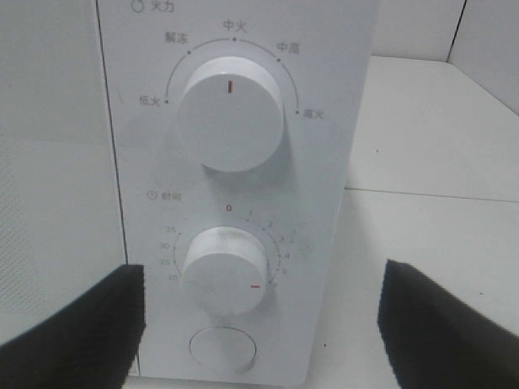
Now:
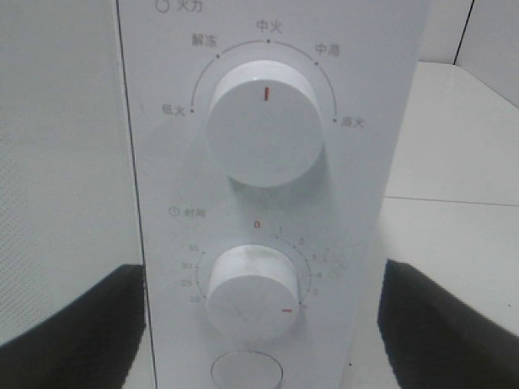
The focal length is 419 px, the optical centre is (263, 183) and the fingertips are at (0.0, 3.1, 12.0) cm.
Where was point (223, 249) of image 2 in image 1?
[198, 231]
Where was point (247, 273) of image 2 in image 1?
[218, 251]
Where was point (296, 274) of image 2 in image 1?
[265, 254]
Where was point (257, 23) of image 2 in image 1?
[224, 23]
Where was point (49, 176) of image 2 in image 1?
[38, 164]
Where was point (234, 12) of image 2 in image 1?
[203, 12]
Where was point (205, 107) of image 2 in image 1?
[178, 98]
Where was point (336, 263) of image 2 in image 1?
[303, 245]
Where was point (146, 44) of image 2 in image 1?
[123, 40]
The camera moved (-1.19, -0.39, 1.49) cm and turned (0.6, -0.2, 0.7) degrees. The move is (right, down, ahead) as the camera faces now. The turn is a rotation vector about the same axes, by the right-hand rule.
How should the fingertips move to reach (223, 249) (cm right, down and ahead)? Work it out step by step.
In image 1: (198, 231)
Lens distortion: small
Without the rotation = (198, 231) rotated by (-0.6, 0.2, -0.7) degrees = (200, 236)
Parallax in x = 200 - 223 = -23 px
Pixels from centre = 200 - 263 = -63 px
Depth = (focal length · move right - pixels from centre · move ahead) / parallax = (419 · (-1.19) - (-63) · 1.49) / (-23) = (-498.61 - (-93.87)) / (-23) = -404.74 / (-23) = 17.6 cm
Right of the camera = (x - centre x) · depth / focal length = (223 - 263) · 17.6 / 419 = -1.7 cm
Down from the camera = (y - centre y) · depth / focal length = (249 - 183) · 17.6 / 419 = 2.8 cm
Offset = (right, down, depth) - fingertips = (-1.7, 2.8, 17.6) - (0.0, 3.1, 12.0) = (-1.7, -0.3, 5.6) cm
Between the fingers? no
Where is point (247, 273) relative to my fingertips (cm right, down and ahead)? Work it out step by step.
In image 1: (218, 251)
Lens distortion: small
Without the rotation = (218, 251) rotated by (-0.6, 0.2, -0.7) degrees = (220, 256)
Parallax in x = 220 - 247 = -27 px
Pixels from centre = 220 - 263 = -43 px
Depth = (focal length · move right - pixels from centre · move ahead) / parallax = (419 · (-1.19) - (-43) · 1.49) / (-27) = (-498.61 - (-64.07)) / (-27) = -434.54 / (-27) = 16.1 cm
Right of the camera = (x - centre x) · depth / focal length = (247 - 263) · 16.1 / 419 = -0.6 cm
Down from the camera = (y - centre y) · depth / focal length = (273 - 183) · 16.1 / 419 = 3.5 cm
Offset = (right, down, depth) - fingertips = (-0.6, 3.5, 16.1) - (0.0, 3.1, 12.0) = (-0.6, 0.4, 4.1) cm
Between the fingers? no
